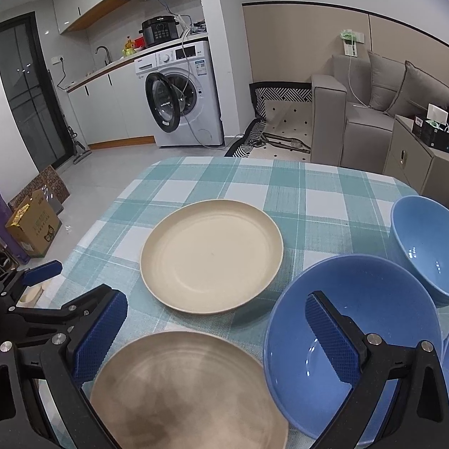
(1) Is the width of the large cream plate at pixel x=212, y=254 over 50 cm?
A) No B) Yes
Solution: A) No
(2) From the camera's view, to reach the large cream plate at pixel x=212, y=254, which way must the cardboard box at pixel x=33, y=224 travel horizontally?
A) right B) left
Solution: A) right
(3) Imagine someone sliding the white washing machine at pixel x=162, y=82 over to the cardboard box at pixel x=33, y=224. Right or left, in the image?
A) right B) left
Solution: B) left
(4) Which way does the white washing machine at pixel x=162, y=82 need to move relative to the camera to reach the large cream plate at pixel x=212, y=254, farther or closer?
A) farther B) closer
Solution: B) closer
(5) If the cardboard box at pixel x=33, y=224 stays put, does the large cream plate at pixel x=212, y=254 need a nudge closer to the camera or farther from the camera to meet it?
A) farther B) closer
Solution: A) farther
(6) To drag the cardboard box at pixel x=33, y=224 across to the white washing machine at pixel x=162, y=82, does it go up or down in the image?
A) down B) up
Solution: B) up
